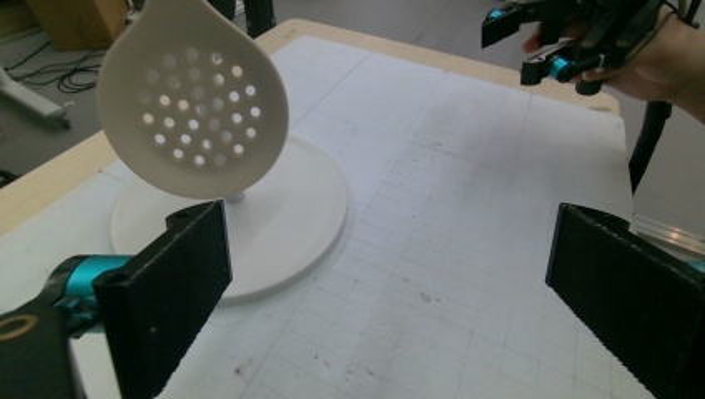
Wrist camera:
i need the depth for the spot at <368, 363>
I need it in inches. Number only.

9.6

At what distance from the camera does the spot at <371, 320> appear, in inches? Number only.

10.5

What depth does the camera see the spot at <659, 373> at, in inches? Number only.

2.6

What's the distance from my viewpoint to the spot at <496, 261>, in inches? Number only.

12.2

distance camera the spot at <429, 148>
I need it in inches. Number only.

16.6

